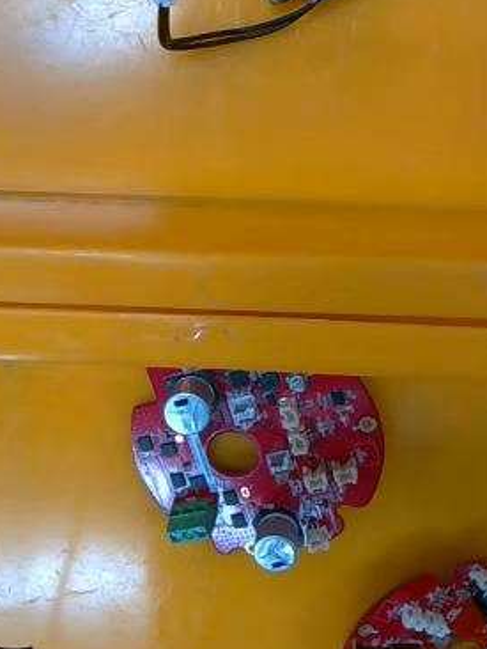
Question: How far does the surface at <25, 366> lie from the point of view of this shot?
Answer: ~25 centimetres.

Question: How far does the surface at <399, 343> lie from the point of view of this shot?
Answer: ~19 centimetres.

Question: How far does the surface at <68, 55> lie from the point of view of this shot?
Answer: ~22 centimetres.

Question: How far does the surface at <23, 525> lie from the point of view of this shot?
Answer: ~27 centimetres.

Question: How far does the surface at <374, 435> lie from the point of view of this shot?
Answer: ~25 centimetres.

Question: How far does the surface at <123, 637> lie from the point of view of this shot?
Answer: ~29 centimetres.

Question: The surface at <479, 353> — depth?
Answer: ~19 centimetres.

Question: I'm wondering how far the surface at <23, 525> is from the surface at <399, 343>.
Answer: ~17 centimetres.

